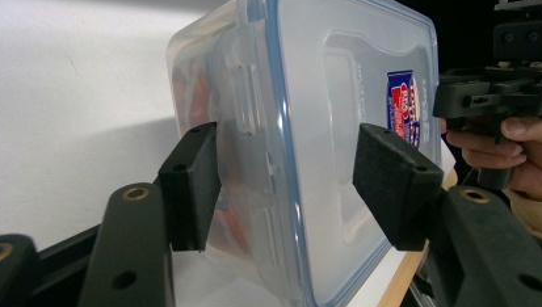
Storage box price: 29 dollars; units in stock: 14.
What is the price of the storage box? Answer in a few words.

29 dollars

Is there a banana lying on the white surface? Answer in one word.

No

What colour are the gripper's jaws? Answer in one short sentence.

The gripper's jaws are black.

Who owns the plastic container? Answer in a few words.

The photo can't tell.

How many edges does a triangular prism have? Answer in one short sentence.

A triangular prism has nine edges.

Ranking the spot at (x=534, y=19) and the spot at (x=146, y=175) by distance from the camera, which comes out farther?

spot at (x=534, y=19)

